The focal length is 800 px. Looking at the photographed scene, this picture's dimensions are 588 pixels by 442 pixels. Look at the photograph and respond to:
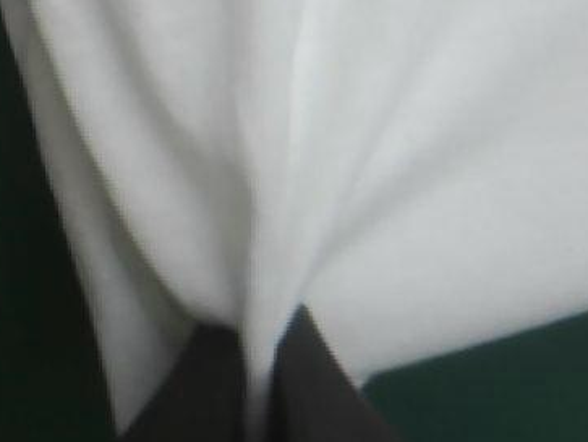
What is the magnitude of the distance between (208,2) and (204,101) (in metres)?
0.02

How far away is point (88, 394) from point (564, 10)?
0.12m

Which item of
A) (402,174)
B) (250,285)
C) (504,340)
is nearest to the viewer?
(250,285)

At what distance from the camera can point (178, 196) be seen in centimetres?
12.6

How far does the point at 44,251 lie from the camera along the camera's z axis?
0.516ft

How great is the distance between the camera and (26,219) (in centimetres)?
15.5

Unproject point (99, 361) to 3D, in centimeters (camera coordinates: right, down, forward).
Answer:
(-4.0, 2.9, 16.5)

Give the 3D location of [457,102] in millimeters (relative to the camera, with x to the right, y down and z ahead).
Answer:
(31, -23, 153)

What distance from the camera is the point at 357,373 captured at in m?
0.17

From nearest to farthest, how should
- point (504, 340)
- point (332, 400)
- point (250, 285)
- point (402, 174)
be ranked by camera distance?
point (332, 400) → point (250, 285) → point (402, 174) → point (504, 340)

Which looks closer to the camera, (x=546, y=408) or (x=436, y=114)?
(x=436, y=114)

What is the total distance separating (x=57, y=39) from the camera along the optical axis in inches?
5.01

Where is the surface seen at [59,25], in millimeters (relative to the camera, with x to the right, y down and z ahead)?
(-38, -32, 127)

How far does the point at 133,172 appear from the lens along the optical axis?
127 mm

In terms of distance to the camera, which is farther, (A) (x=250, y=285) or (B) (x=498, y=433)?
(B) (x=498, y=433)

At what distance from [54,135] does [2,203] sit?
0.072 ft

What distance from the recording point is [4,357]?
16.1 centimetres

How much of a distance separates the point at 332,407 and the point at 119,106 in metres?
0.06

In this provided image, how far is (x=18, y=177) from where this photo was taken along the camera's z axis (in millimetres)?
153

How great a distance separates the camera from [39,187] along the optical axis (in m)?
0.15

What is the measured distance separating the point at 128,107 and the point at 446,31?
0.06 metres

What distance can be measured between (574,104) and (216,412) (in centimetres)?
10.8

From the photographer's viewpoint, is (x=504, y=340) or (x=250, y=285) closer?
(x=250, y=285)
